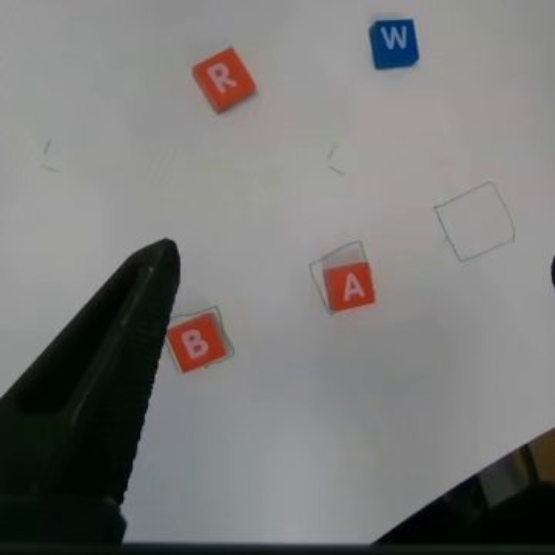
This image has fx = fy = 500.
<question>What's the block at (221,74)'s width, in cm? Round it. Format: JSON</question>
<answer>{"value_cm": 3}</answer>
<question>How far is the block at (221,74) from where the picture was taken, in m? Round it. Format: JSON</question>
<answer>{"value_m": 0.32}</answer>
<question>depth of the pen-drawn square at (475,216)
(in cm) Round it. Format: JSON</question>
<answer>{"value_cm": 39}</answer>
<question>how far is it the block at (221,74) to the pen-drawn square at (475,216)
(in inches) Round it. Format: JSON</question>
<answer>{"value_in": 8}</answer>
